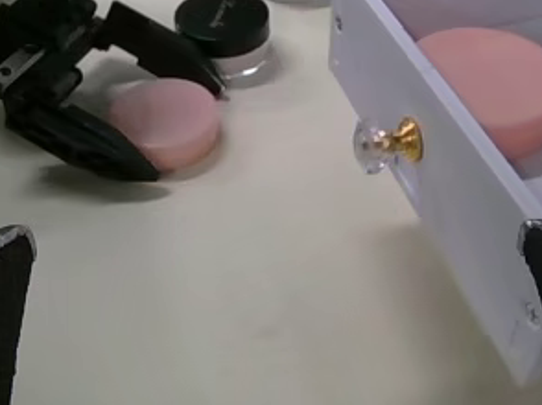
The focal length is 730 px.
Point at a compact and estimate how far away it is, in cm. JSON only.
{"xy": [225, 21], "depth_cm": 38.9}
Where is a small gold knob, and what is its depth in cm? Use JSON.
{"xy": [377, 146], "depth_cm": 21.2}
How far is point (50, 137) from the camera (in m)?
0.330
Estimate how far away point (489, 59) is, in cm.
23.6
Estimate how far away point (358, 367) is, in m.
0.264
